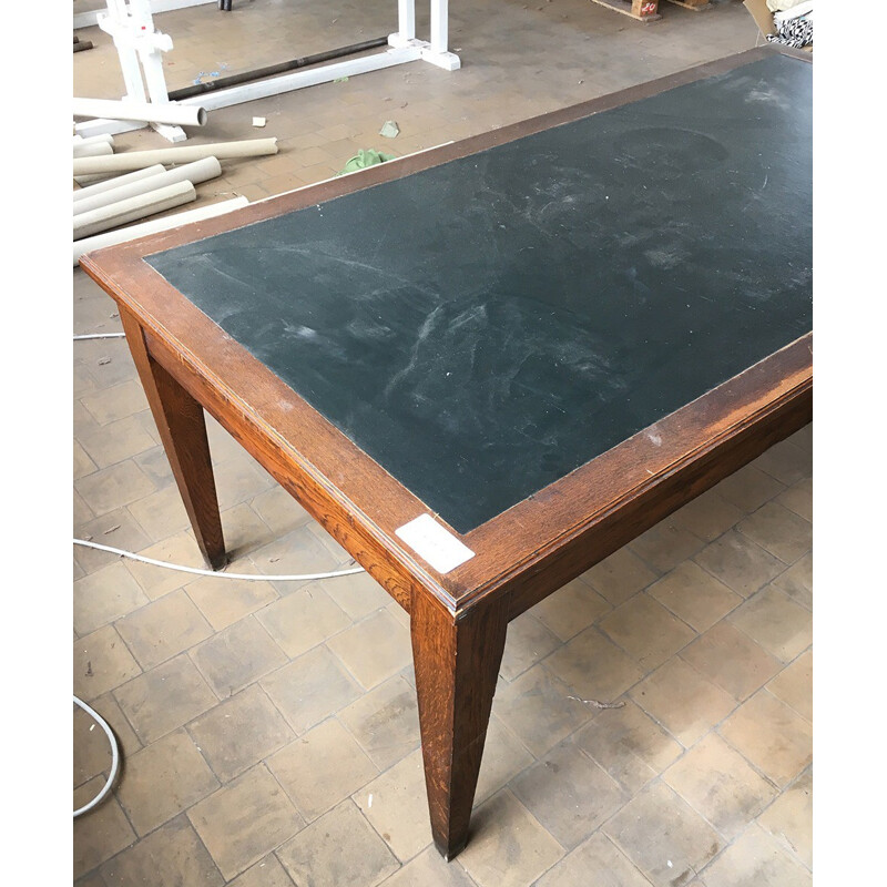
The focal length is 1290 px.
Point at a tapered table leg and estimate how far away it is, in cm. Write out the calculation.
Position in the image: (455, 706)
Edges: (448, 857), (466, 613)
Size in pixels = √((466 - 448)² + (857 - 613)²) = 245 px
Real size ≈ 52.0 cm
Depth = focal length · real size / size in pixels = 1290 · 52.0 / 245 = 273.8 cm
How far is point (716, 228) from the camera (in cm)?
343.3
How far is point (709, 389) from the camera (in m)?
2.904
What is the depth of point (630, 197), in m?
3.552
